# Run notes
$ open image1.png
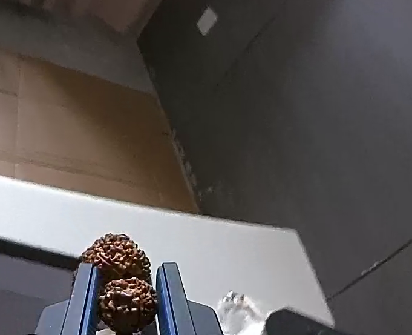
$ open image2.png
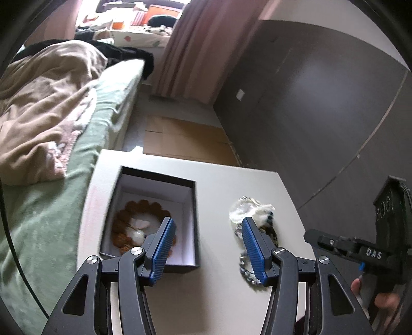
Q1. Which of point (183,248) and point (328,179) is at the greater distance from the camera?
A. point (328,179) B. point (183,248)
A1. A.

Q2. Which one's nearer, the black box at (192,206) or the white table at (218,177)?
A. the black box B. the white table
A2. A.

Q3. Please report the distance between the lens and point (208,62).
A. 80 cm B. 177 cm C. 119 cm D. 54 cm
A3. C.

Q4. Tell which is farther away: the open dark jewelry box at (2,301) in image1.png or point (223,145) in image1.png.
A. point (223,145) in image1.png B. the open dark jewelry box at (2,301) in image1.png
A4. A.

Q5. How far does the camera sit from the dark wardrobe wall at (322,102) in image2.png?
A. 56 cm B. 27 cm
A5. A.

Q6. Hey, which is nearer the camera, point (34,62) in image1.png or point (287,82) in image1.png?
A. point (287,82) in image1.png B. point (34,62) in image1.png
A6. A.

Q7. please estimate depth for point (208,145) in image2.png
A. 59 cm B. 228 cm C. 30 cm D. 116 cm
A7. D.

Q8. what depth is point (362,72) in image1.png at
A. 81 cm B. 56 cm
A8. A.

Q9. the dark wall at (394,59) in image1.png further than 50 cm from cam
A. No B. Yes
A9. B.

